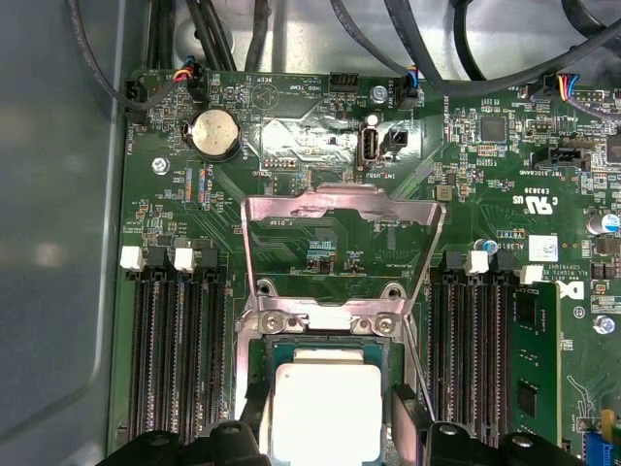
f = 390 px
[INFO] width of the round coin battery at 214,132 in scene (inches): 0.9
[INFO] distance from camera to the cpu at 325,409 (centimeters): 14.9
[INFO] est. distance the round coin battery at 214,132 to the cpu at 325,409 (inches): 4.8
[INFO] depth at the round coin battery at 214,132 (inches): 6.4
